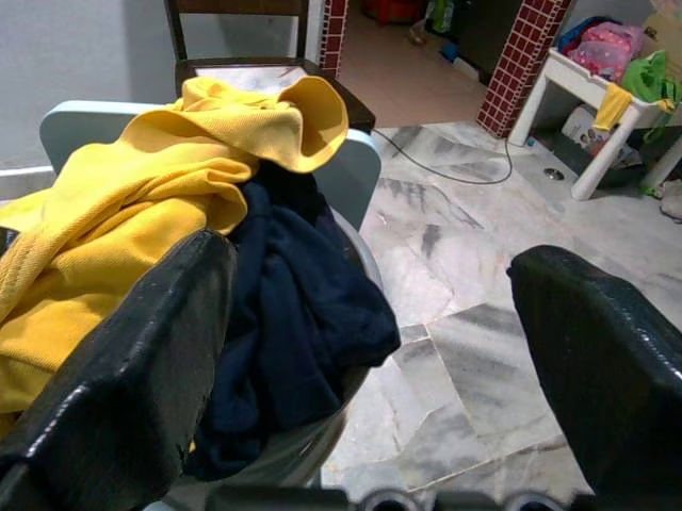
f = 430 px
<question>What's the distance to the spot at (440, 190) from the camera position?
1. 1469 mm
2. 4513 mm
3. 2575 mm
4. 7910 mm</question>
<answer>1</answer>
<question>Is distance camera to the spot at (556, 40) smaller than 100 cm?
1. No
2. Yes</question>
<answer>1</answer>
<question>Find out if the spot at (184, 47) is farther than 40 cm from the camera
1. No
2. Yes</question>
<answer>2</answer>
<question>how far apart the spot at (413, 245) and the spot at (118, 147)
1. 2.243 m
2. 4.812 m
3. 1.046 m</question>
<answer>3</answer>
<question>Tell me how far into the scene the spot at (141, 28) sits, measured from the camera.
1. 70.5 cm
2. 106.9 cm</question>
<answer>2</answer>
